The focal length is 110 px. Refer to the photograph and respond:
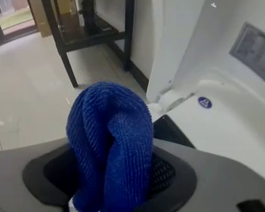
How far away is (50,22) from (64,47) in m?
0.159

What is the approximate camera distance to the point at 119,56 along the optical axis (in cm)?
101.1

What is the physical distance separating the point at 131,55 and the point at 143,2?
413mm

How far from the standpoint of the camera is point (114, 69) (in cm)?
93.3

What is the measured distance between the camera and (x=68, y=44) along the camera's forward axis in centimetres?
49.4

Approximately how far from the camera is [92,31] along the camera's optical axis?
23.06 inches

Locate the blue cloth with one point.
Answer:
(109, 145)

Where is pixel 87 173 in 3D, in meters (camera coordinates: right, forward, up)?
(-0.031, 0.081, -0.053)

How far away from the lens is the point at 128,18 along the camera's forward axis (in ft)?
1.840

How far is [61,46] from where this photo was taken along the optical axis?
18.84 inches

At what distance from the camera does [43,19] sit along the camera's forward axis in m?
1.072

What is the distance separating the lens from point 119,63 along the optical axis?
983 millimetres

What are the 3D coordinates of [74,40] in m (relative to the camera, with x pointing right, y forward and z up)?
(-0.328, 0.517, 0.364)

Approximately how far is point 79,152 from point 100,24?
33.95 inches
